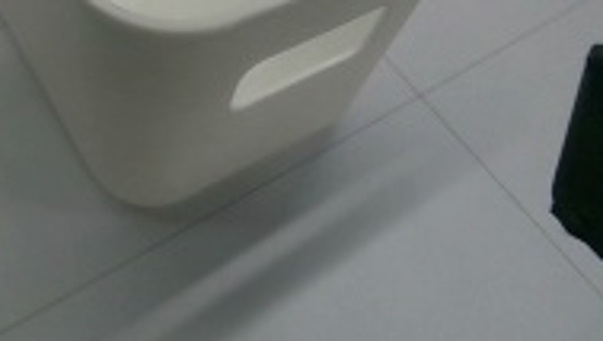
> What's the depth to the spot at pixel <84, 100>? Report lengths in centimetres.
16 centimetres.
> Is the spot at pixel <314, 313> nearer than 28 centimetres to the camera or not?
Yes.
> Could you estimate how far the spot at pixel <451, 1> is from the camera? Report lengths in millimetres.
265 millimetres.
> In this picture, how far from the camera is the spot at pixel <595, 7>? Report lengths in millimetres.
279 millimetres.
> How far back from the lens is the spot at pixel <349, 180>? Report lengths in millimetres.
220 millimetres.
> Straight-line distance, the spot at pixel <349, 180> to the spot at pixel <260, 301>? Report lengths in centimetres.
5 centimetres.
